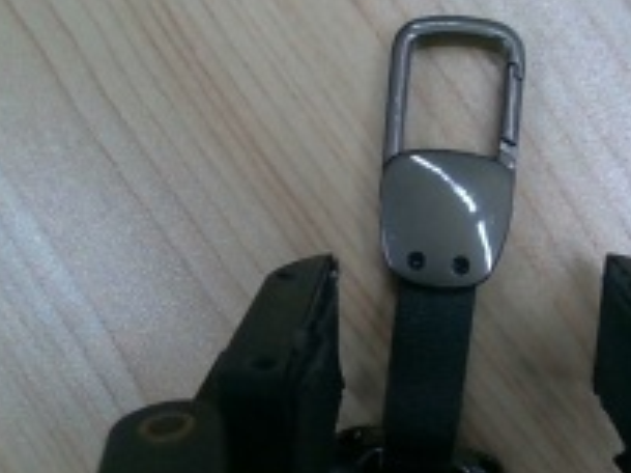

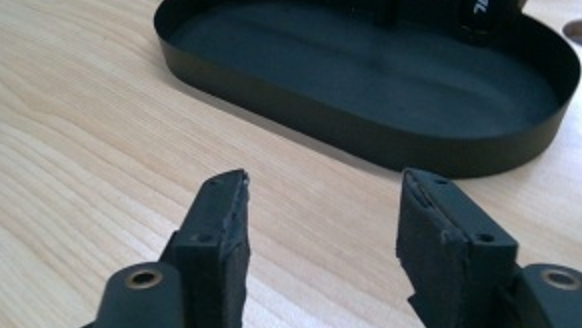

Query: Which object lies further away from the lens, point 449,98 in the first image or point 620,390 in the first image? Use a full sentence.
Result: Depth comparison of point 449,98 in the first image and point 620,390 in the first image: the farther is point 449,98 in the first image.
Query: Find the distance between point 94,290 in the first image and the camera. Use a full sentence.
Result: Point 94,290 in the first image sits 12.2 centimetres from the camera.
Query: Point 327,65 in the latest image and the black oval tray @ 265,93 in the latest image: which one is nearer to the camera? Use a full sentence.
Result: Between point 327,65 in the latest image and the black oval tray @ 265,93 in the latest image, the one closer to the camera is the black oval tray @ 265,93 in the latest image.
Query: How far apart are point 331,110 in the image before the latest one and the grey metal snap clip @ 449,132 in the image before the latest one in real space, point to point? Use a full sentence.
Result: The distance from point 331,110 in the image before the latest one to the grey metal snap clip @ 449,132 in the image before the latest one is 2.0 centimetres.
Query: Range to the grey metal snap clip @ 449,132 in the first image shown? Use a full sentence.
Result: The distance from the camera to the grey metal snap clip @ 449,132 in the first image shown is 11.0 centimetres.
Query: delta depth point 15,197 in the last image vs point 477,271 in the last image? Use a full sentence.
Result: The distance from the camera to point 15,197 in the last image exceeds that to point 477,271 in the last image by 17.1 centimetres.
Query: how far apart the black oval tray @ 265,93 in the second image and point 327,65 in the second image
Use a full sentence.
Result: Measured in 3D, the distance from the black oval tray @ 265,93 in the second image to point 327,65 in the second image is 7.3 centimetres.
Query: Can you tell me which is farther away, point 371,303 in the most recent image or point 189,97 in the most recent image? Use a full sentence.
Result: From the camera's viewpoint, the farther of point 371,303 in the most recent image and point 189,97 in the most recent image is point 189,97 in the most recent image.
